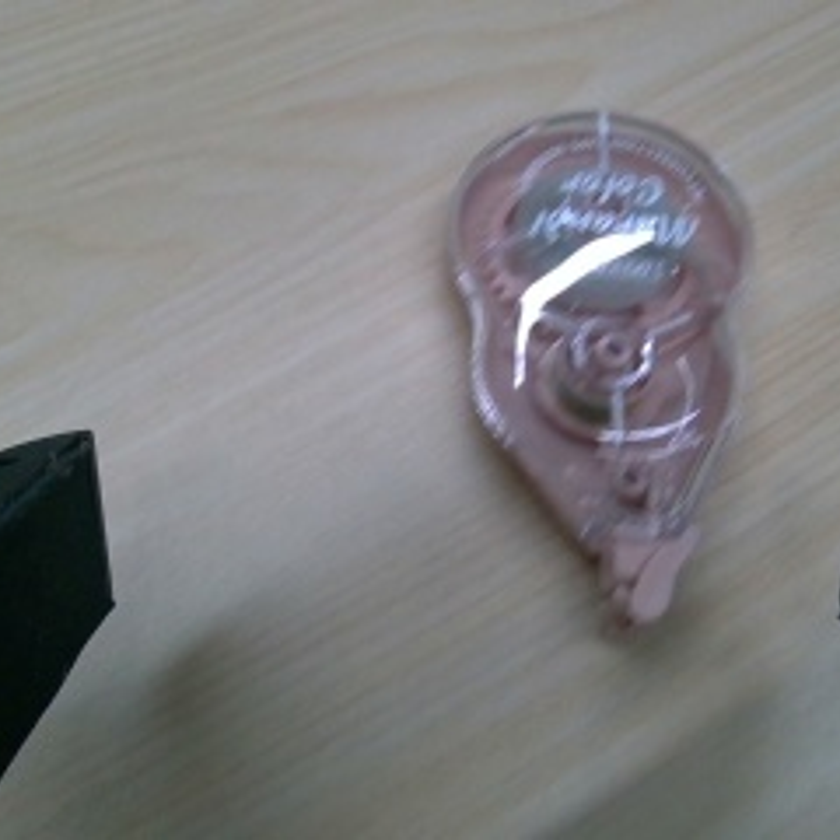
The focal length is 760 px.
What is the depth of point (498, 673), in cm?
10.8
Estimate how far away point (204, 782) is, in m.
0.101
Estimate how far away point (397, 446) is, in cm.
12.5
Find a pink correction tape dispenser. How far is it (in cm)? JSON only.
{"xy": [600, 215], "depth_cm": 12.7}
